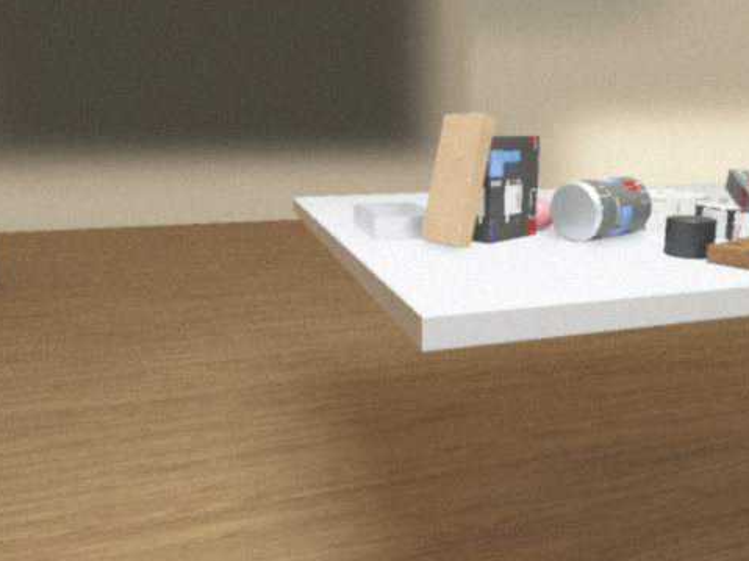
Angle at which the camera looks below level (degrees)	14
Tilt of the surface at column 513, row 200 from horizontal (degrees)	90
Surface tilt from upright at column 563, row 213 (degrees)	0
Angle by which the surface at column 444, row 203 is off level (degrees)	74
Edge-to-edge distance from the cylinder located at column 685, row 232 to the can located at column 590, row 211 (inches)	2
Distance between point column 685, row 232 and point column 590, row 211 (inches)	4
